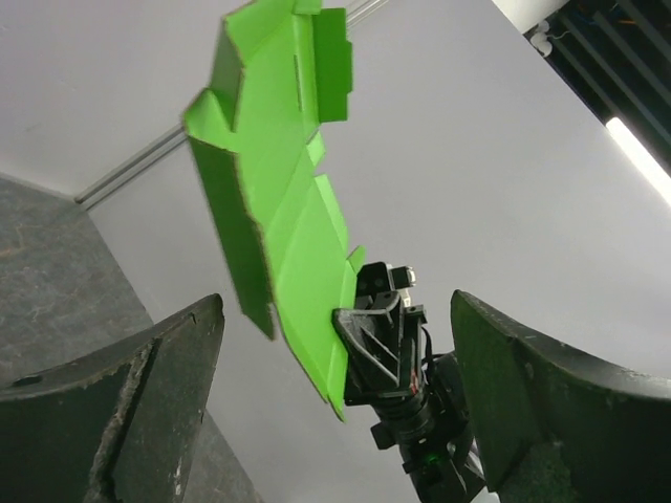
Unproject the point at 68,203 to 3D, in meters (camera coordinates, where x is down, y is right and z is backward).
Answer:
(-0.090, -0.506, -0.754)

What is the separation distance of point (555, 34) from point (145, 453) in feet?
8.85

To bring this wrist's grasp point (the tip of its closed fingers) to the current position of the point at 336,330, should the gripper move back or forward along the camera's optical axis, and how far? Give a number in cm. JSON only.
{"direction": "forward", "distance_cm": 13.1}

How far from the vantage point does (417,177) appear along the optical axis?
793 millimetres

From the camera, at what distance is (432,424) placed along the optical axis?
38.6 centimetres

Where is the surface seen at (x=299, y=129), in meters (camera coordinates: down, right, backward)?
(-0.075, -0.026, -0.249)

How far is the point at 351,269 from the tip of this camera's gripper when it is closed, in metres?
0.19

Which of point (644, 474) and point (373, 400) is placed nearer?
point (644, 474)

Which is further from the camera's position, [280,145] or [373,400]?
[373,400]

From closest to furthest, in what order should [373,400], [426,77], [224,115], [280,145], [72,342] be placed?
[224,115], [280,145], [373,400], [72,342], [426,77]

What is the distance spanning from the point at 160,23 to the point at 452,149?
538 millimetres

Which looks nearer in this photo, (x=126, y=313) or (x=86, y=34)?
(x=86, y=34)

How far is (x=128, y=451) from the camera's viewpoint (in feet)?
0.27

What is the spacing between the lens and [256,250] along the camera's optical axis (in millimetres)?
153

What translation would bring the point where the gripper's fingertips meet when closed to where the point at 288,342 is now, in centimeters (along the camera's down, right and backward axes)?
(2.4, -2.3, -4.9)

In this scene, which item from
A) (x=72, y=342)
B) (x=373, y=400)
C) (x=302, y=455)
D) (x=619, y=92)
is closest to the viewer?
(x=373, y=400)

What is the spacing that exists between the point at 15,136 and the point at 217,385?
522 millimetres

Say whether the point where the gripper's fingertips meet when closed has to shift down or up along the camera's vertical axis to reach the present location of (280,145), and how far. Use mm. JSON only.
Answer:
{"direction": "up", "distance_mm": 75}

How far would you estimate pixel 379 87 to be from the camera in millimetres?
818

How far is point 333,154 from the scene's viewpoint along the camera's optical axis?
81.1 cm

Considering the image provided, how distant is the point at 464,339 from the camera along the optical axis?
134mm

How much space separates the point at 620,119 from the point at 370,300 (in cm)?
232.4

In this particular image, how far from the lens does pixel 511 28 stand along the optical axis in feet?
2.67

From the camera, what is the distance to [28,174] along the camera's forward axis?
0.69 m

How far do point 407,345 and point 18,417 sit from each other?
305 mm

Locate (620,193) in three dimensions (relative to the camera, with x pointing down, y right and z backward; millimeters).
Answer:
(-110, 516, -755)

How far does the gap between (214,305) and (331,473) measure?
721mm
